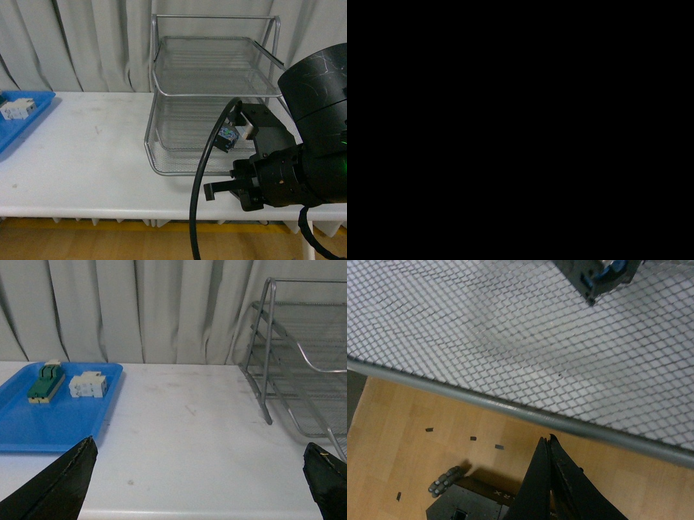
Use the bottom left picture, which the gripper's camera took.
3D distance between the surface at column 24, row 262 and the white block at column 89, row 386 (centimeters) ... 32.7
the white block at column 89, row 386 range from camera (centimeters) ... 58.0
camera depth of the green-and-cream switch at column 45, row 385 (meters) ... 0.591
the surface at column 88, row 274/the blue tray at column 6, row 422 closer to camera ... blue tray at column 6, row 422
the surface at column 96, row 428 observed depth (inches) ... 18.1
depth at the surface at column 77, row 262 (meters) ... 0.578
